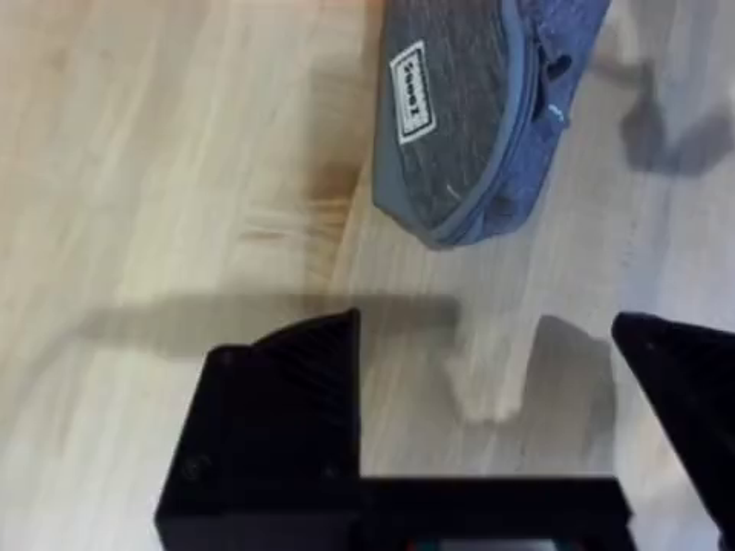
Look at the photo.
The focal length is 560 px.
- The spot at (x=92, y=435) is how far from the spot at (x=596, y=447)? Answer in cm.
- 23.0 cm
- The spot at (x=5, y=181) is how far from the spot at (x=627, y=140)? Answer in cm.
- 29.7 cm
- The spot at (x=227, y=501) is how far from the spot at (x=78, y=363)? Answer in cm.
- 16.0 cm
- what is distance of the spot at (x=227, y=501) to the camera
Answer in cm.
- 11.5 cm
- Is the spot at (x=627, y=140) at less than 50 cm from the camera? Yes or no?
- Yes
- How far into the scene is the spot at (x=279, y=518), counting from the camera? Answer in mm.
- 109 mm
